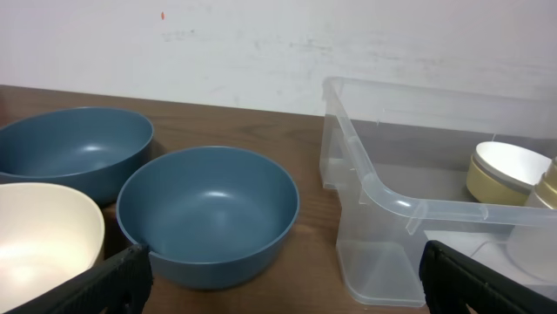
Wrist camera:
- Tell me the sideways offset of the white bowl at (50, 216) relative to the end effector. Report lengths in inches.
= left 8.3
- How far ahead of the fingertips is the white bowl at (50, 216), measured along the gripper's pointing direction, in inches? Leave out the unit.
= 5.3
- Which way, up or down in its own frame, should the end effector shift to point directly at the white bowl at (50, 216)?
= down
